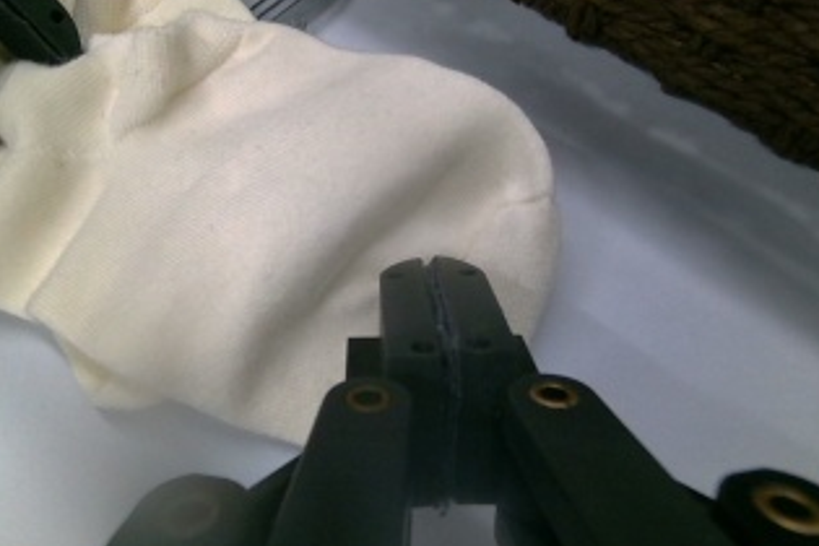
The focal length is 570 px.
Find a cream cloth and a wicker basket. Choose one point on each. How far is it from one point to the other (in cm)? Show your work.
Cream cloth: pixel (232, 162), depth: about 9.7 cm
Wicker basket: pixel (786, 42), depth: about 10.9 cm
Offset in the image plane: about 10.7 cm
Depth offset = 10.9 - 9.7 = 1.2 cm
Total distance = sqrt(offset in the image plane^2 + depth offset^2) = sqrt(10.7^2 + 1.2^2) = 10.8 cm
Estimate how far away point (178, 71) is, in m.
0.107
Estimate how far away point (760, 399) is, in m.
0.105
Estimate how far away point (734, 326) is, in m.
0.111
